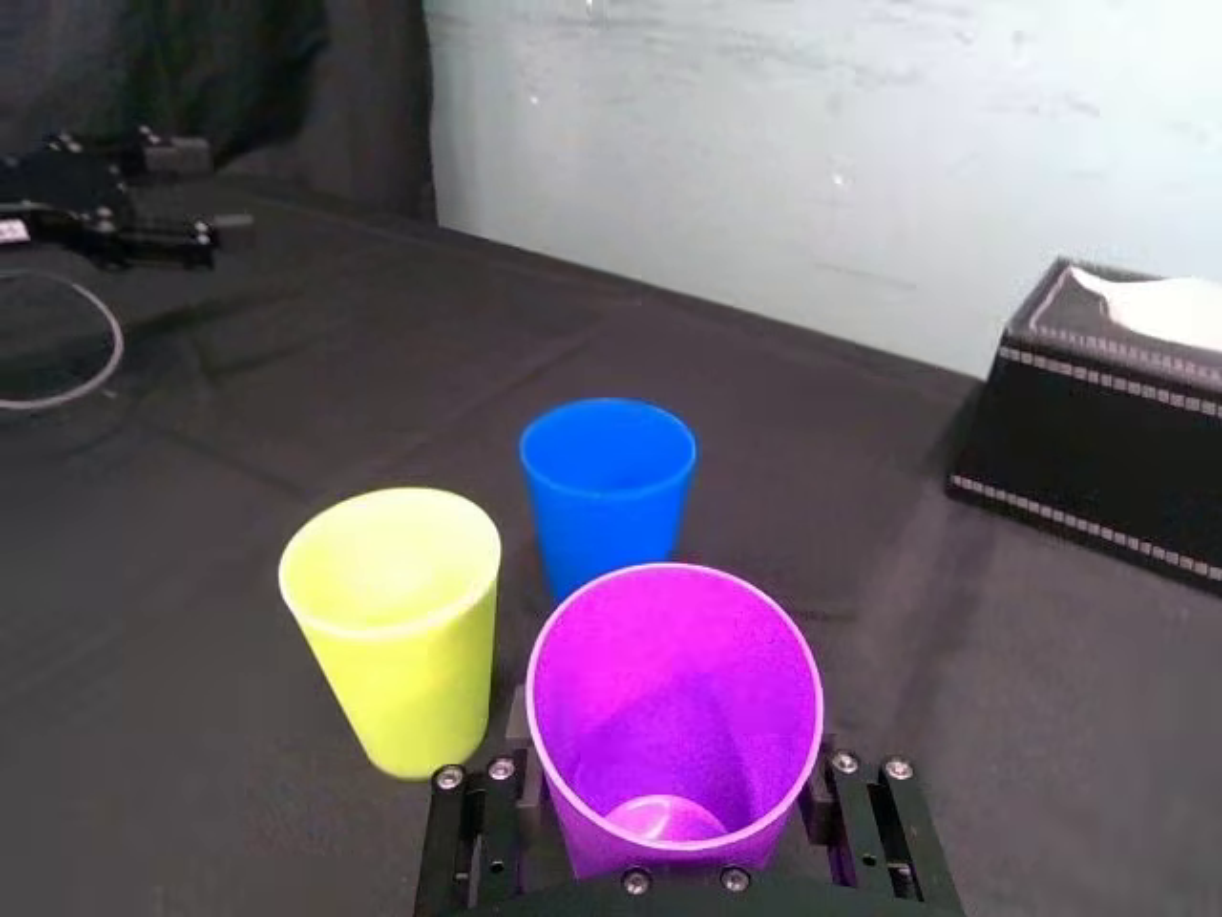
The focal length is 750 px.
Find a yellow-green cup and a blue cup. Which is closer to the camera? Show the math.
Yellow-green cup: at (388, 577), depth ≈ 25.3 cm
Blue cup: at (608, 463), depth ≈ 31.3 cm
Depths: 25.3 < 31.3
Closer: yellow-green cup
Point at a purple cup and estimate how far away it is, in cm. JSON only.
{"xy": [676, 692], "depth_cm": 18.6}
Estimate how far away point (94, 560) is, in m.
0.335
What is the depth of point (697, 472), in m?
0.404
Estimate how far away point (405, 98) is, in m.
0.860
